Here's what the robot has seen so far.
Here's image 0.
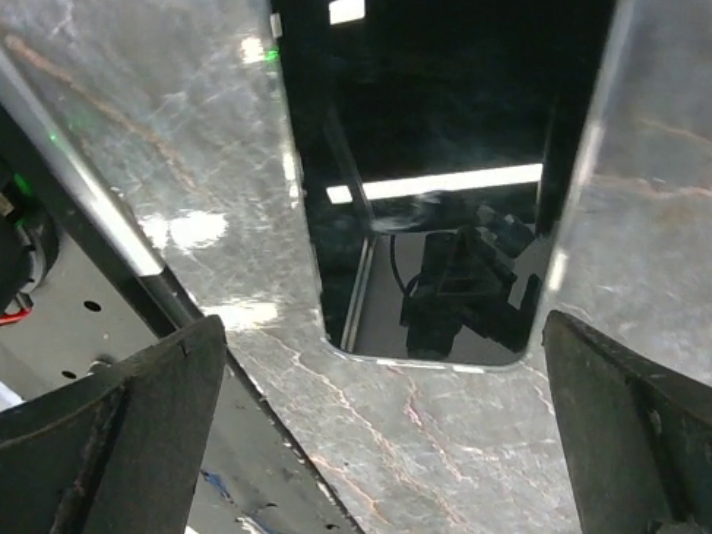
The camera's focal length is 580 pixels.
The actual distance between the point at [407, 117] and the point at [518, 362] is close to 4 inches.
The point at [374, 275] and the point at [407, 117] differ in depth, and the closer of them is the point at [407, 117].
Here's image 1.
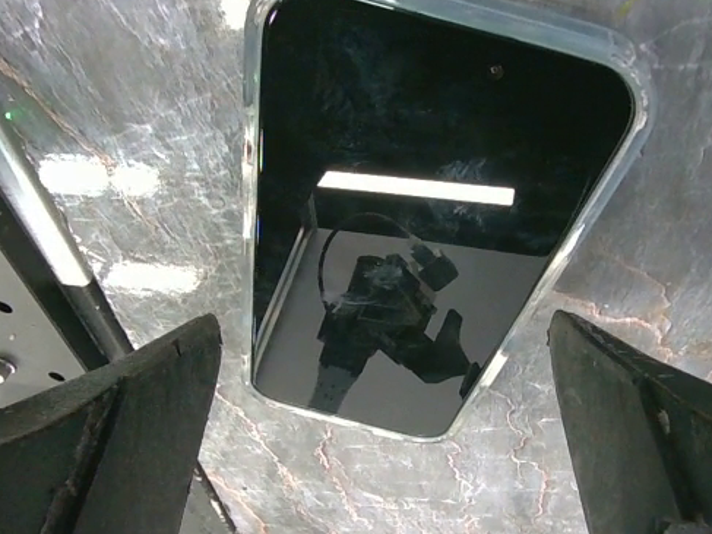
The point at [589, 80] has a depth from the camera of 4 inches.
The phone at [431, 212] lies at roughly 5 inches from the camera.
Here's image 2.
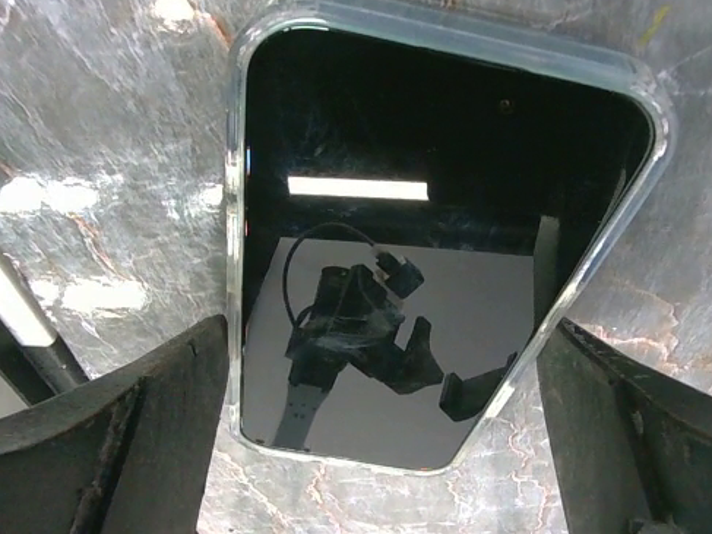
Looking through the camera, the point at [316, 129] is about 4 inches away.
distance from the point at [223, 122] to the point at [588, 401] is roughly 3 inches
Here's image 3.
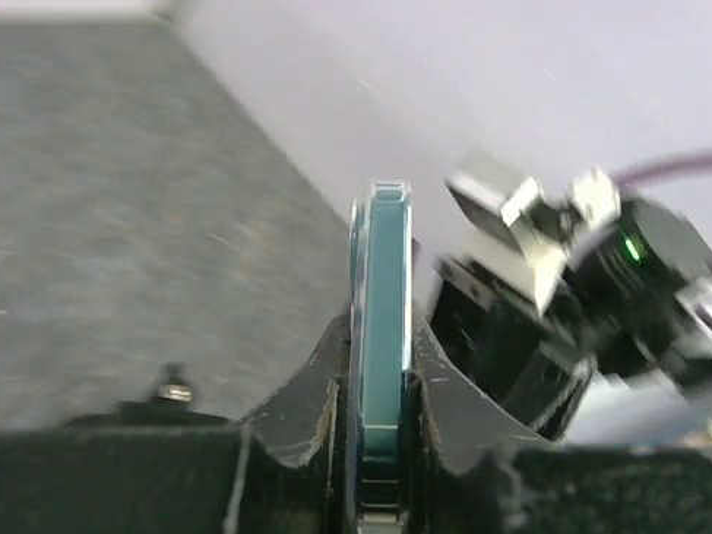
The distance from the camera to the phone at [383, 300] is 4 inches.
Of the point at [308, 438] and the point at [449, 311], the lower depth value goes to the point at [308, 438].
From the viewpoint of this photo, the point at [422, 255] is 36 inches away.
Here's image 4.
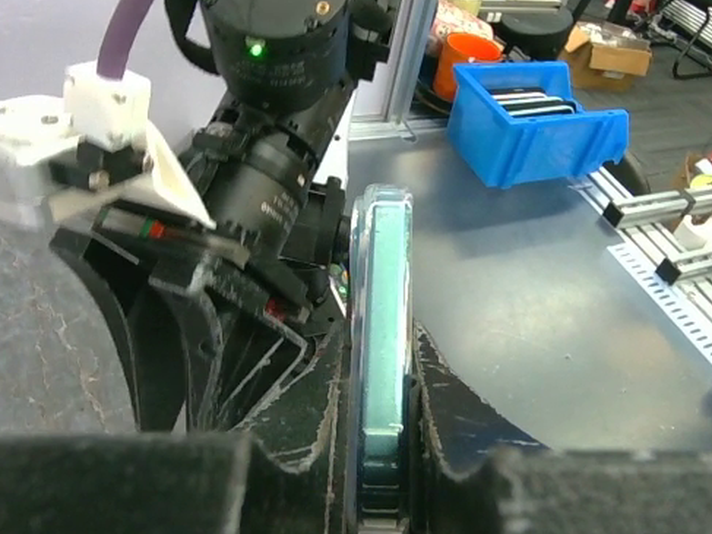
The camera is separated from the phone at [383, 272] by 4 inches.
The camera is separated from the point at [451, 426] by 3 inches.
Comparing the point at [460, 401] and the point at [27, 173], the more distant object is the point at [27, 173].
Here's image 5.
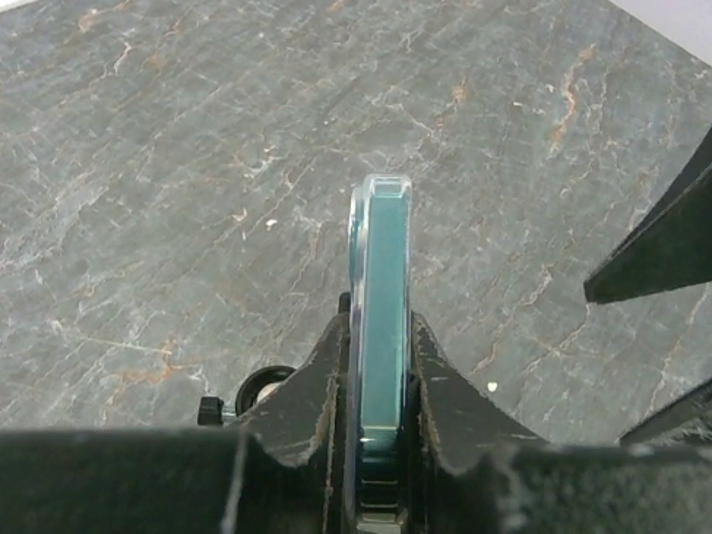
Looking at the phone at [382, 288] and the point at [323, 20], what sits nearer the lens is the phone at [382, 288].
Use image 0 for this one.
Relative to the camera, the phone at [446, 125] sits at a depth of 5 inches.
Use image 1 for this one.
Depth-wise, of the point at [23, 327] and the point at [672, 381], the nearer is the point at [672, 381].
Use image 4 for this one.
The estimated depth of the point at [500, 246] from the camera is 28 inches.
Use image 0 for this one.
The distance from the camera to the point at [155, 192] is 7 inches.
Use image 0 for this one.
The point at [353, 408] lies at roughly 10 inches from the camera.
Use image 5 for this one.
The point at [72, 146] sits 18 inches from the camera.
